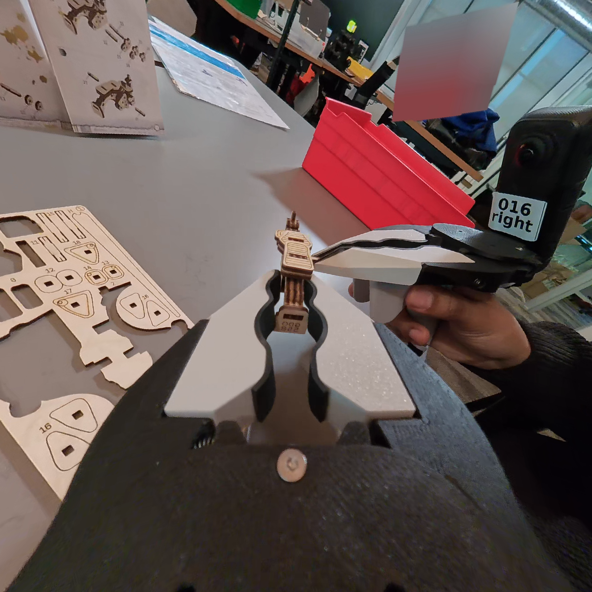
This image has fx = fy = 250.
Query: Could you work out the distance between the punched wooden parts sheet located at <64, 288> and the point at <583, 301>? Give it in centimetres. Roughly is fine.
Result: around 595 cm
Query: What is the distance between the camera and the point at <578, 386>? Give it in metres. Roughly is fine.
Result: around 0.21 m
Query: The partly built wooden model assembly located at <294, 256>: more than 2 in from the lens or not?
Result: yes
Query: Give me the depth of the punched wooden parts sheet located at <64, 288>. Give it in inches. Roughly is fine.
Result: around 6 in
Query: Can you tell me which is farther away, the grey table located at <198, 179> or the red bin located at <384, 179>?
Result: the red bin
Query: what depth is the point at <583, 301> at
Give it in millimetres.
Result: around 3885 mm
